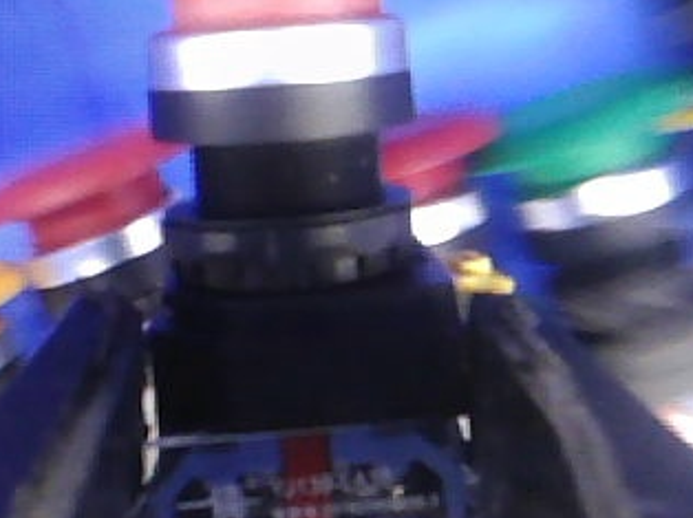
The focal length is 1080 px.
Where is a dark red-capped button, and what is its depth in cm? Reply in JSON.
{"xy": [84, 195], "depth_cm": 17.9}
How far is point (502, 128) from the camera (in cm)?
19.7
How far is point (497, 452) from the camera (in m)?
0.107
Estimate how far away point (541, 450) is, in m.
0.092
